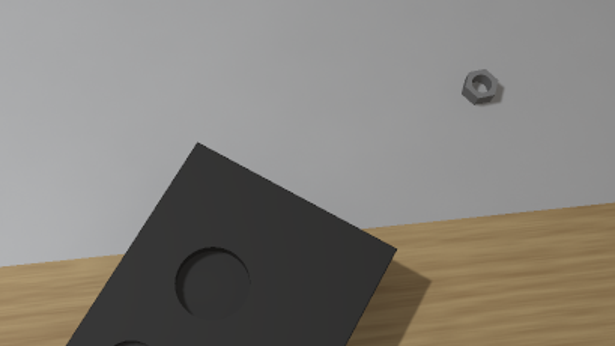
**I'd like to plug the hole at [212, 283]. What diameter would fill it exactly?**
2.7 cm

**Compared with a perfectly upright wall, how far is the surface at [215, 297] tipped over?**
90°

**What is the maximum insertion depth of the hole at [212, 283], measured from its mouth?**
0.6 cm

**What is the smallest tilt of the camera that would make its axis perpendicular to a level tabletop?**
22°

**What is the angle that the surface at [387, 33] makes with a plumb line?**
90°

